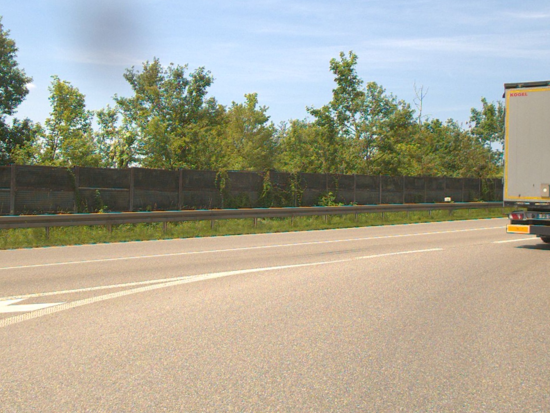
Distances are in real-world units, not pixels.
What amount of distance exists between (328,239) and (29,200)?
853 cm

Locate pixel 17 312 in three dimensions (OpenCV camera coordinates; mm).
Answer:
(-3068, 1205, 8456)

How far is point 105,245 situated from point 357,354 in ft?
43.8

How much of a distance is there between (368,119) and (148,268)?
27136 mm

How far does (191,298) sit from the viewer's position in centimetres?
977

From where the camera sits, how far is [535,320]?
28.7 ft

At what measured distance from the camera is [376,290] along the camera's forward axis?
10876 mm

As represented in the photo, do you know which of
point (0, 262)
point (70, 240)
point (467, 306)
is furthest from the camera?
point (70, 240)

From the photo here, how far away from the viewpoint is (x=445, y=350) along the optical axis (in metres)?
7.08

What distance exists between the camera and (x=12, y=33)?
1120 inches

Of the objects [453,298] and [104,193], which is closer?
[453,298]

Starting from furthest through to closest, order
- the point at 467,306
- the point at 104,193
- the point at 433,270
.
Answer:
the point at 104,193, the point at 433,270, the point at 467,306

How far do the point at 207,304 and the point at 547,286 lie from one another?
5.64m

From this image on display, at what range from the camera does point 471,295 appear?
1047 centimetres

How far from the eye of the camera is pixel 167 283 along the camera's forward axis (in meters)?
11.0

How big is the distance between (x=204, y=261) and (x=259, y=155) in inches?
2503

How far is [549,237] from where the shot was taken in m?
20.2

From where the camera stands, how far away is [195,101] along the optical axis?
1211 inches

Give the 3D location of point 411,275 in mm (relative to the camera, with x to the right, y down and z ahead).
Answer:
(2328, 1124, 12502)

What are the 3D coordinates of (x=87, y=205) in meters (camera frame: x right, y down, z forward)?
(-5.60, -0.02, 21.30)

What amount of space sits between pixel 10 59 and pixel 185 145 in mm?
8606

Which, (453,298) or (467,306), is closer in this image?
(467,306)
